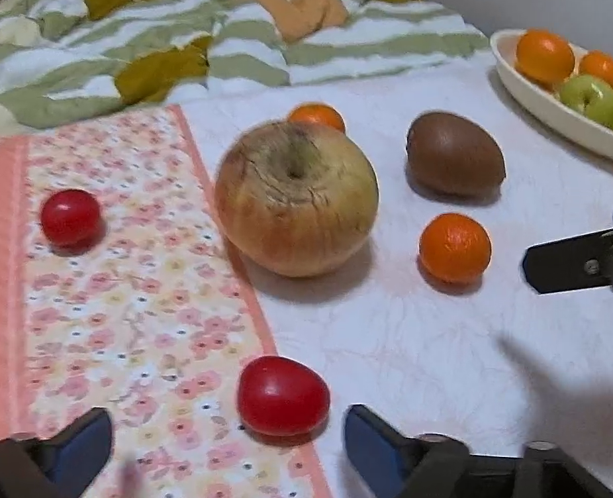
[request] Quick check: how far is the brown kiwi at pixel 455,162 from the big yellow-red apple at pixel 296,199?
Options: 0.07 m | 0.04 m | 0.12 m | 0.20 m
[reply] 0.12 m
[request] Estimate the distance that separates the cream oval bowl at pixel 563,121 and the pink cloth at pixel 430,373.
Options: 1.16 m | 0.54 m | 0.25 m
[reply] 0.25 m
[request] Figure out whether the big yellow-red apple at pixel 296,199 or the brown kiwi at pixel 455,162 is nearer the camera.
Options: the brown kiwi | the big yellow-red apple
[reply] the big yellow-red apple
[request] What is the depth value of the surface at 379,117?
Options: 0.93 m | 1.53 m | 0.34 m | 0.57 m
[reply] 0.34 m
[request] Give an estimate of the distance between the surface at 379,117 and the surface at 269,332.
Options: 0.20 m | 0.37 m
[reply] 0.20 m
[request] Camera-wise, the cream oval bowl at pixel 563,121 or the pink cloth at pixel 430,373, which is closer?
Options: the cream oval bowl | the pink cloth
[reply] the pink cloth
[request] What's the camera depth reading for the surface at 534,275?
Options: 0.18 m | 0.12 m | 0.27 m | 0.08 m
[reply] 0.18 m
